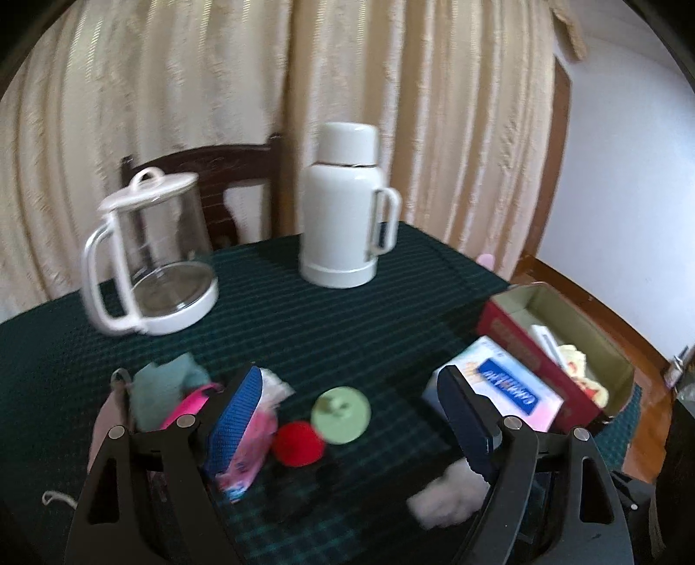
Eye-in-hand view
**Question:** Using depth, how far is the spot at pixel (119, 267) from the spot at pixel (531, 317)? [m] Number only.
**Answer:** 0.613

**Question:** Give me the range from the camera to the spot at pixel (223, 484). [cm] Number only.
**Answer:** 15.0

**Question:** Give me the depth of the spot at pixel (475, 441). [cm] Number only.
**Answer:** 7.0

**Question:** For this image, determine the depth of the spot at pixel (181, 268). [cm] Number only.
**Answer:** 28.4

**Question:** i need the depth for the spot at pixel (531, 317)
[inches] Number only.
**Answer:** 15.4

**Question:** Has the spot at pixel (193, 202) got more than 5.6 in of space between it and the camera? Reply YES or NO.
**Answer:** YES

